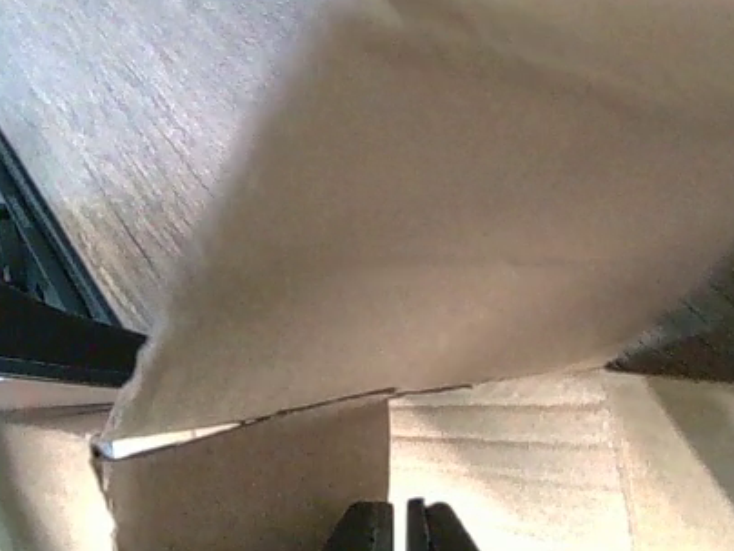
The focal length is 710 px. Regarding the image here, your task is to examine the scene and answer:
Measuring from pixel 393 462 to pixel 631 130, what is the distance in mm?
101

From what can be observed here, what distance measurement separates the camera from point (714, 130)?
110 millimetres

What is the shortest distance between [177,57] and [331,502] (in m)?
0.19

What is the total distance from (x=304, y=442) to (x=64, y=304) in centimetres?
28.5

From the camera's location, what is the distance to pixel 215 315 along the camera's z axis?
0.09 m

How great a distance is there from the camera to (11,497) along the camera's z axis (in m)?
0.10

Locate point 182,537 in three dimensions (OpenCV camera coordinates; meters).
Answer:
(-0.021, 0.030, 0.082)

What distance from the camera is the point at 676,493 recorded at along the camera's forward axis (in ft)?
0.39

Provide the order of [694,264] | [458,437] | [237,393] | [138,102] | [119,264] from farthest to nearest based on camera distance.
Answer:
[119,264] → [138,102] → [458,437] → [694,264] → [237,393]

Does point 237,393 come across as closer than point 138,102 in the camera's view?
Yes

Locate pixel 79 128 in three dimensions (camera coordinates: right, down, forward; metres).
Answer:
(-0.131, -0.067, 0.325)

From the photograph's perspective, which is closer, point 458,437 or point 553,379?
point 553,379

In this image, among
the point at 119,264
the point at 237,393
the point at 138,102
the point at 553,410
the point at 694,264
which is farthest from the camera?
the point at 119,264

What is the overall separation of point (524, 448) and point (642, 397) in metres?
0.03

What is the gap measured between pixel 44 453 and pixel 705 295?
3.97 inches

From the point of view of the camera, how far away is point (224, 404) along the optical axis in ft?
0.29

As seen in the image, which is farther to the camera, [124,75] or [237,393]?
[124,75]

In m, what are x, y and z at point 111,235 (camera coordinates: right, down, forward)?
(-0.110, -0.017, 0.310)

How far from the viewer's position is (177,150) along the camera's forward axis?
0.25 meters

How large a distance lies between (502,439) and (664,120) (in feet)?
0.23

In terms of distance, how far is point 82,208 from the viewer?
0.33 m

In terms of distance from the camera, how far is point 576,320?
0.412ft

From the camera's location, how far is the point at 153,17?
25.5 cm
